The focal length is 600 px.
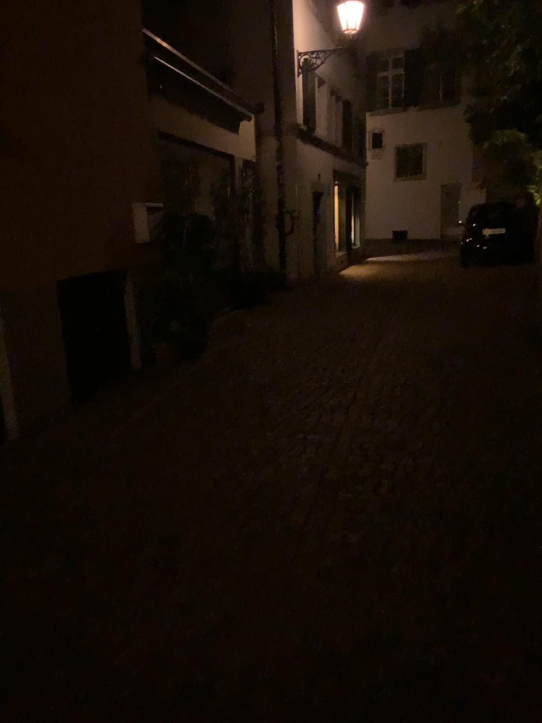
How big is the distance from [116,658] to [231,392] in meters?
3.05

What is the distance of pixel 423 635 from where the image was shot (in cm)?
209

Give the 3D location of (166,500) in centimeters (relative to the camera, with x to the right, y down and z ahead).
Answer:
(-54, 77, 314)

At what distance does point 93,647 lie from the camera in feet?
6.83

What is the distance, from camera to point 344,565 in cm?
253

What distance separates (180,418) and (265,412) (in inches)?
24.8

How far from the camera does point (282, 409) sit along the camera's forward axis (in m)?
4.55

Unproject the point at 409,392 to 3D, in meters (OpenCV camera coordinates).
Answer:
(1.13, 0.32, 4.86)

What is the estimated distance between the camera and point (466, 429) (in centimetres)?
400

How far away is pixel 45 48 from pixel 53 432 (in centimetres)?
271

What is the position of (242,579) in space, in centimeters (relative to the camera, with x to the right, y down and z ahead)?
(-11, 92, 246)

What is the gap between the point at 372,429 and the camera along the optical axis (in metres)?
4.10

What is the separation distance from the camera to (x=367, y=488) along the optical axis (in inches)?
127

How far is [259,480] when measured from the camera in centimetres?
338

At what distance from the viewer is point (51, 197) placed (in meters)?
4.34

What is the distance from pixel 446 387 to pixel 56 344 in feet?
10.1

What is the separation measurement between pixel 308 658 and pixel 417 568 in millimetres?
688

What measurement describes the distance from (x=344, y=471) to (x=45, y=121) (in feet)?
10.5
